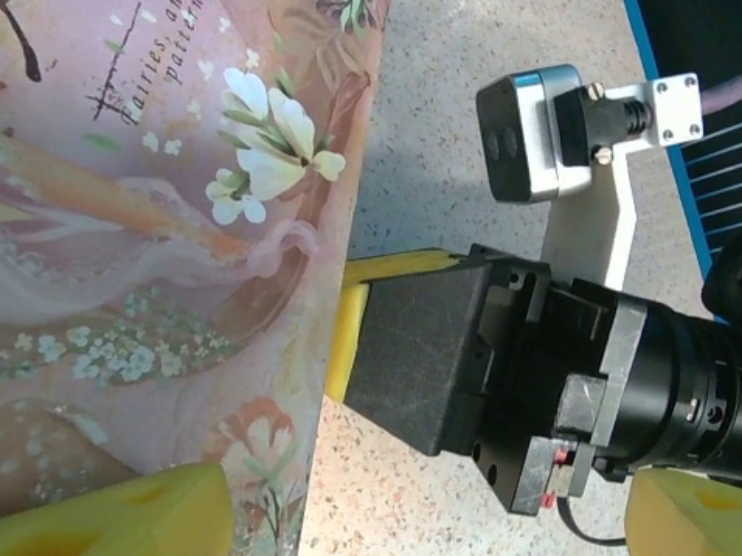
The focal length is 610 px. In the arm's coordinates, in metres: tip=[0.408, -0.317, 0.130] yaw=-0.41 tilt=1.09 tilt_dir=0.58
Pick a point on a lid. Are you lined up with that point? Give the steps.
Lid: pixel (107, 216)
Spot straight below the gripper: (300, 499)
Gap right in the image ≈ -0.048 m
Gap up in the image ≈ 0.038 m
Image right, in the arm's axes = (cos(yaw), sin(yaw)) = (cos(-0.41), sin(-0.41)) = (0.917, -0.399)
Image up, in the arm's axes = (-sin(yaw), cos(yaw)) = (0.399, 0.917)
Move = gap right * image right + gap up * image up = -0.048 * (0.917, -0.399) + 0.038 * (0.399, 0.917) = (-0.029, 0.054) m
Goal = tip + move = (0.408, -0.317) + (-0.029, 0.054) = (0.379, -0.263) m
Length of the move = sqrt((-0.029)^2 + 0.054^2) = 0.061 m
Lined up (within 0.02 m)? 0.061 >= 0.02, so no
